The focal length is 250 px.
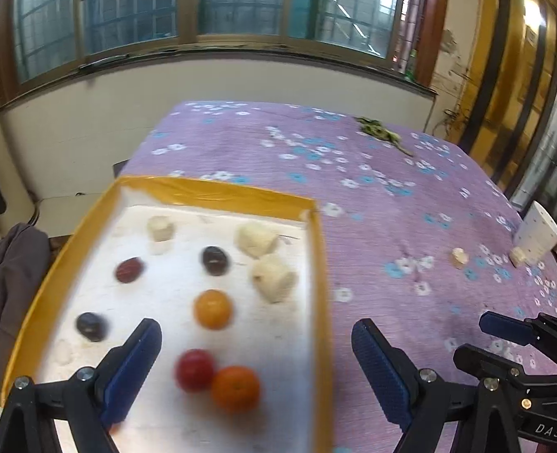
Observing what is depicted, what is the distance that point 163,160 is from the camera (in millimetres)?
360

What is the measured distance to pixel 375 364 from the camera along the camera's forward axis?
0.271 feet

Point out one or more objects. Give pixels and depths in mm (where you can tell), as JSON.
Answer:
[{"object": "green leafy sprig", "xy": [381, 130], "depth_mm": 551}, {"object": "yellow-rimmed tray", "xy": [322, 280], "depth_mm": 203}, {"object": "red fruit", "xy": [195, 369], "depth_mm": 140}, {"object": "white dotted cup", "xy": [535, 233]}]

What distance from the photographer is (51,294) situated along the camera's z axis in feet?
0.465

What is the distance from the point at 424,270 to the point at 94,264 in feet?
1.213

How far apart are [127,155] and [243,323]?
1.446 metres

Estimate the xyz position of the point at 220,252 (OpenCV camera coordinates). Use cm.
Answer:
(-5.2, 2.3, 22.4)

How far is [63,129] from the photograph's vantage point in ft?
3.343

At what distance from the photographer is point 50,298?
0.460 feet

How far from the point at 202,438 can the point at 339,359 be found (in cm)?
12.6

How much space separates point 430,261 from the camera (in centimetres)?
28.4

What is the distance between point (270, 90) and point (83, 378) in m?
1.304

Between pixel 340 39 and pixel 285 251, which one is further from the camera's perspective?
pixel 340 39

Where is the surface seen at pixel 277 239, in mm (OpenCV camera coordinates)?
(-1, 12, 248)

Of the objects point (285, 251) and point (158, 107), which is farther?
point (158, 107)

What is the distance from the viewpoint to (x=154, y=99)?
3.509ft

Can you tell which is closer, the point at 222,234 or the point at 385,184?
the point at 222,234

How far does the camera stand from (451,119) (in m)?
1.230
